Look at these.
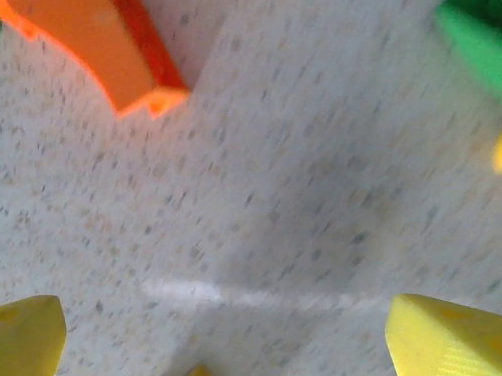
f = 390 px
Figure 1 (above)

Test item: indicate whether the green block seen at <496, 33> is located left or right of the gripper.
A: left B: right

B: right

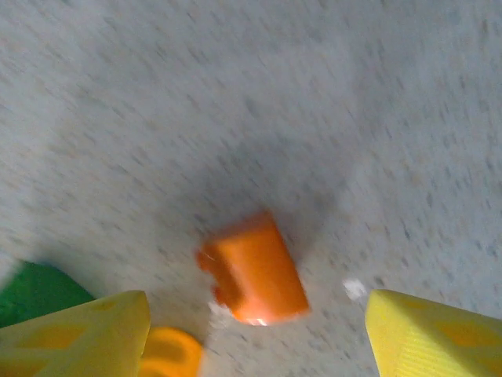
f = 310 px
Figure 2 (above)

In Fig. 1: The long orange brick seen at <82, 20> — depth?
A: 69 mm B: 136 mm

B: 136 mm

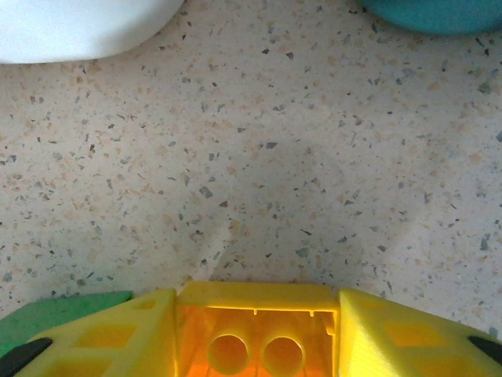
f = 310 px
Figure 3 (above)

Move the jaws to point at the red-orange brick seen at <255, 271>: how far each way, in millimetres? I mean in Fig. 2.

left: 0 mm, then up: 4 mm

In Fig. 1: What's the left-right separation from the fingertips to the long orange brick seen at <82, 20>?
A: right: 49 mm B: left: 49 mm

B: left: 49 mm

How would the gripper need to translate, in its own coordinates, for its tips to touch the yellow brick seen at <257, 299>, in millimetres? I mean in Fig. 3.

right: 0 mm, then up: 4 mm, then back: 1 mm

